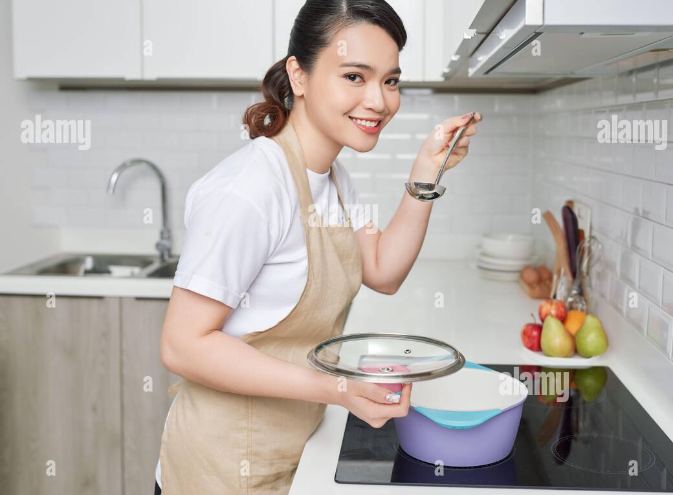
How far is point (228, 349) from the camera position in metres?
1.15

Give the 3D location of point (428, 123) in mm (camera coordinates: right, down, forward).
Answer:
(368, -498, 3069)

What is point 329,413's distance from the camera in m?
1.45

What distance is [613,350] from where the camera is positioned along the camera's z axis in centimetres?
180

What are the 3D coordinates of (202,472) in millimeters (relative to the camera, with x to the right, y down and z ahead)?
(-231, 390, 1324)

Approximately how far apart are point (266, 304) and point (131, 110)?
2060 mm

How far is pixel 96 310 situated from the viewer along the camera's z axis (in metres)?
2.52

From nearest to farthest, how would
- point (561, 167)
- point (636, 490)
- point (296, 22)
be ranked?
point (636, 490) < point (296, 22) < point (561, 167)

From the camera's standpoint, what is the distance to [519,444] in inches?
51.1

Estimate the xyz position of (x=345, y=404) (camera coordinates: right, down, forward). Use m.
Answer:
(0.01, 0.23, 1.12)

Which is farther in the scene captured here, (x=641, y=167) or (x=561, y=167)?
(x=561, y=167)

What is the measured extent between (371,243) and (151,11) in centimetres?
144

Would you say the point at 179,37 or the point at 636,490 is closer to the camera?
the point at 636,490

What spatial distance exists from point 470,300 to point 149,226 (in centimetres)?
142

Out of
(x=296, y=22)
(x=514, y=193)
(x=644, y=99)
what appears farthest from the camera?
(x=514, y=193)

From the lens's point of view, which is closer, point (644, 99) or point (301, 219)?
point (301, 219)

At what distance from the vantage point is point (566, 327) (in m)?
1.89

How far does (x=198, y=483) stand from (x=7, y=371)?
58.8 inches

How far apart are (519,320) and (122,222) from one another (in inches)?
68.5

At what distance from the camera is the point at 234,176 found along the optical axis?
46.5 inches

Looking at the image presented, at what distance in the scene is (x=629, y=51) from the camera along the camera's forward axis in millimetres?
1244

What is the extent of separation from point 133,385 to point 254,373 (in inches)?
59.7

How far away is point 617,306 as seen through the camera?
1808mm
